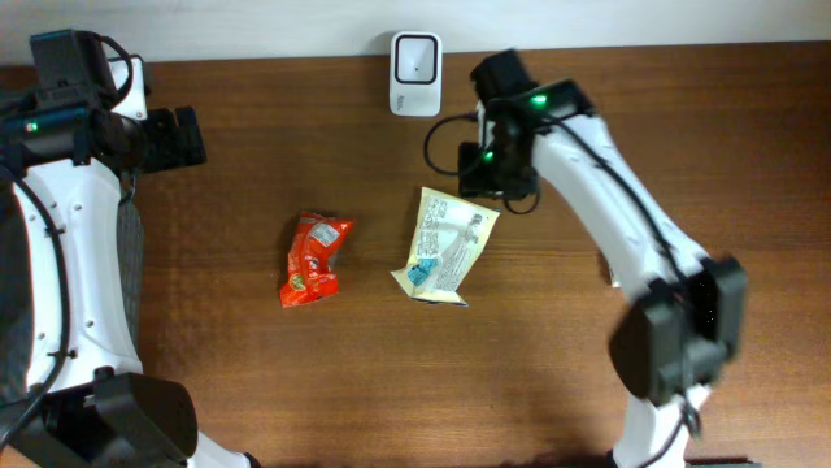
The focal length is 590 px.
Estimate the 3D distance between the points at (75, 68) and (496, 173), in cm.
44.4
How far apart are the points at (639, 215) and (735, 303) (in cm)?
10.1
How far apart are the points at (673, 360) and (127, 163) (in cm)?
53.8
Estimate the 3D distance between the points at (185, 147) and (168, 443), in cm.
35.7
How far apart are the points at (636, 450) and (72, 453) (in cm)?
53.0
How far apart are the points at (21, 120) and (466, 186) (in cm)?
45.7
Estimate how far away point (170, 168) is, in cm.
66.8
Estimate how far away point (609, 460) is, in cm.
70.7
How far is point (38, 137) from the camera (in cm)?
47.2
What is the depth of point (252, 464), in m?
0.69
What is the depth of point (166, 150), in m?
0.66
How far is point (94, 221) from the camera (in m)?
0.46
